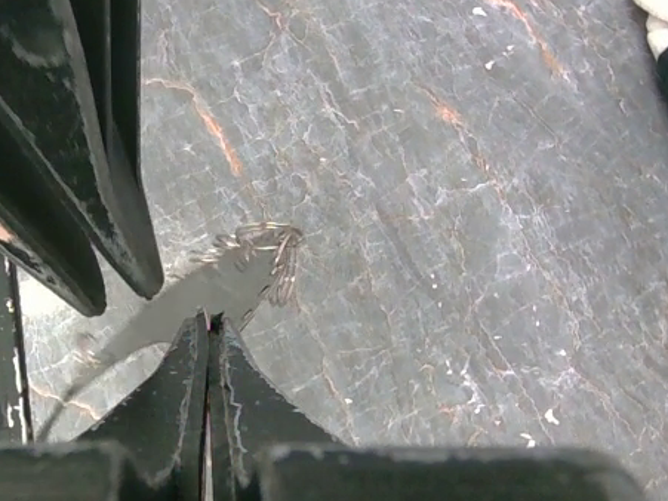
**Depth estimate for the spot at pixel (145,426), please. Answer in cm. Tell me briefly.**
About 8.0 cm from the camera.

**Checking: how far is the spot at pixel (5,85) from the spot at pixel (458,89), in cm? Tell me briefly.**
Just about 46.3 cm.

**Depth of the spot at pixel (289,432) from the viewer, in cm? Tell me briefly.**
The spot at pixel (289,432) sits about 8.1 cm away.

